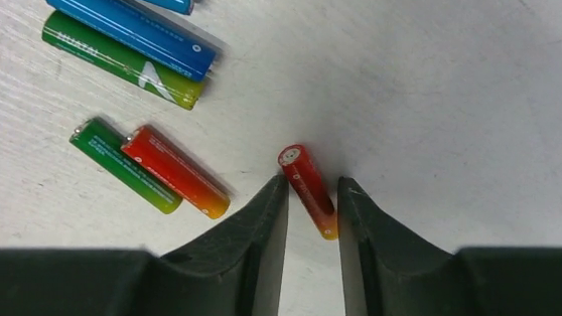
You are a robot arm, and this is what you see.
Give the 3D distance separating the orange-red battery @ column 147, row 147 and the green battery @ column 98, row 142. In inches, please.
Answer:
0.6in
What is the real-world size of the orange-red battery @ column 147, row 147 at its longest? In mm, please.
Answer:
43mm
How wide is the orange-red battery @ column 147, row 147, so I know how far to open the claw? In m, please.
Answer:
0.011m
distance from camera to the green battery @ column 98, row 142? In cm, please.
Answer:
12.9cm
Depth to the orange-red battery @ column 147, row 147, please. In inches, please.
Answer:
5.1in
